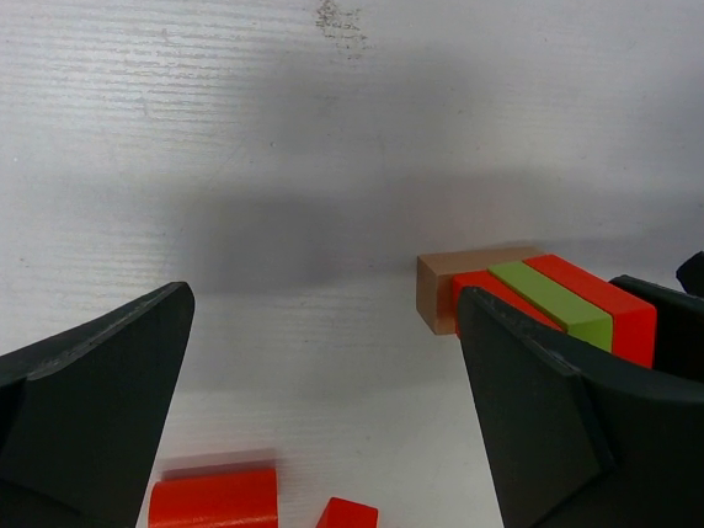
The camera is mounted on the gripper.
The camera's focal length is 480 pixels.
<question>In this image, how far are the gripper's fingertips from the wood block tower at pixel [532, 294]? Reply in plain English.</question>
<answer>The wood block tower at pixel [532, 294] lies roughly 6.3 cm from the fingertips.</answer>
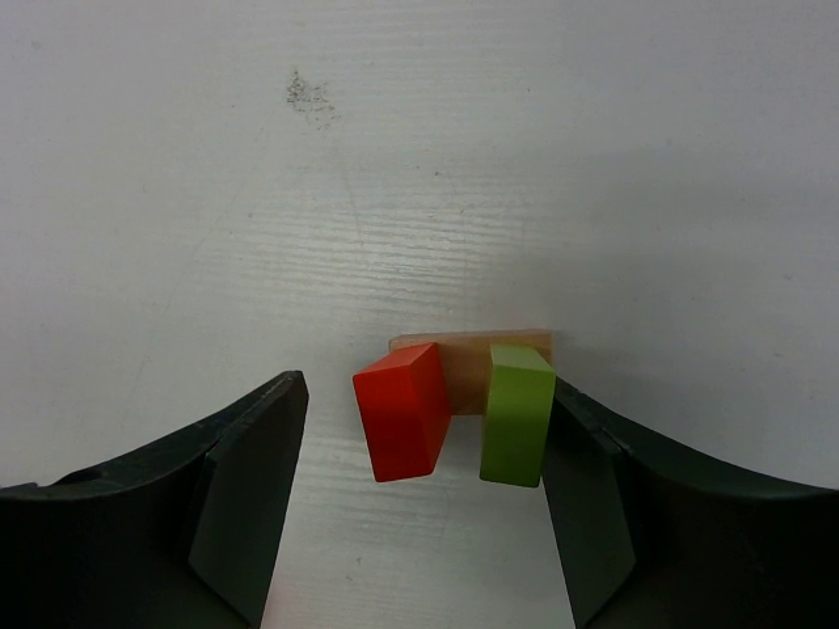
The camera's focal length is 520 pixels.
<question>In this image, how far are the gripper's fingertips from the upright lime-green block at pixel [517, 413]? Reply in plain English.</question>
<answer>The upright lime-green block at pixel [517, 413] lies roughly 4.8 cm from the fingertips.</answer>
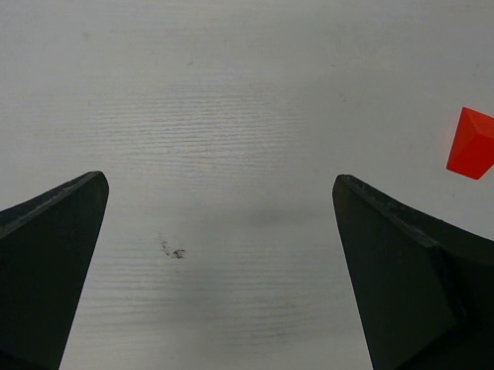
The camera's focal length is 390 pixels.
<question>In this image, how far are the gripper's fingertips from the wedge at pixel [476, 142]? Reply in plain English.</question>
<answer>The wedge at pixel [476, 142] lies roughly 20.0 cm from the fingertips.</answer>
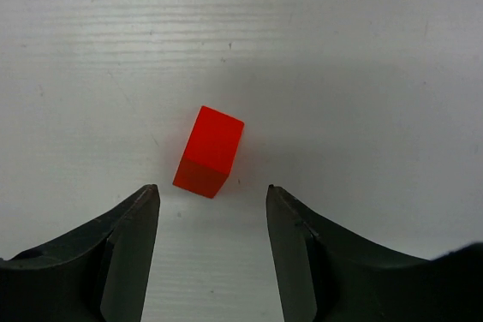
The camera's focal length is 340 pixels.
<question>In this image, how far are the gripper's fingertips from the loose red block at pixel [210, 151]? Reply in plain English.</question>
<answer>The loose red block at pixel [210, 151] lies roughly 2.6 cm from the fingertips.</answer>
